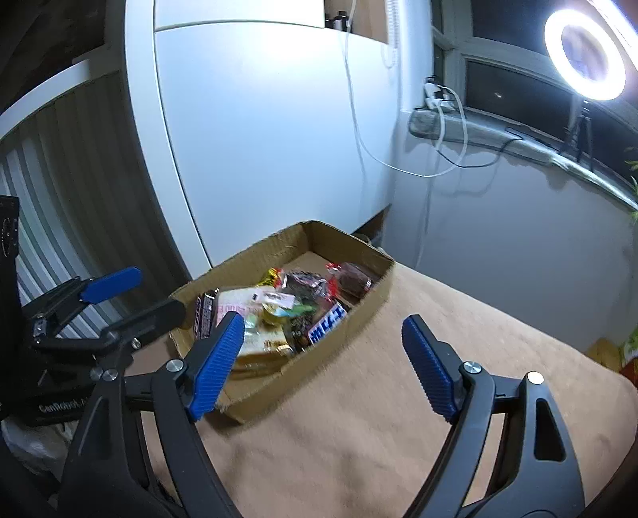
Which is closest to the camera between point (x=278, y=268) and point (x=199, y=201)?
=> Point (x=199, y=201), I think.
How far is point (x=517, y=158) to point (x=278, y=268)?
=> roughly 626 millimetres
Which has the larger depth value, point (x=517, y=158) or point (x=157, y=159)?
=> Looks like point (x=517, y=158).
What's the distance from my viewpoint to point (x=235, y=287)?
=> Approximately 297 millimetres.
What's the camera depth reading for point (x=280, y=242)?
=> Roughly 362 millimetres from the viewpoint.
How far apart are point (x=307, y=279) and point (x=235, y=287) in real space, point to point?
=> Approximately 93 millimetres.
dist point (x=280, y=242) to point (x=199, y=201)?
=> Straight line: 135 millimetres.
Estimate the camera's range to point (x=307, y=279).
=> Estimated at 306 millimetres.
